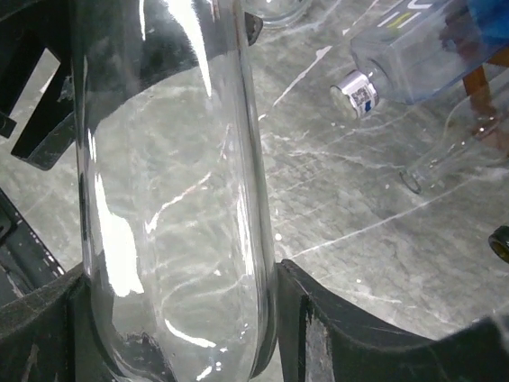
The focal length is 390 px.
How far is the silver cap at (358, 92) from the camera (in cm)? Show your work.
Real size ≈ 3.0 cm
Edge pixels: (339, 108), (371, 83)
Apparent size = sqrt((371 - 339)^2 + (108 - 83)^2) = 41 px
Distance = focal length * real size / apparent size = 390 * 3.0 / 41 = 28.5 cm
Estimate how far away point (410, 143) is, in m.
0.431
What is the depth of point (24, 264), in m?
0.513
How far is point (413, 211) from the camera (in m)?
0.419
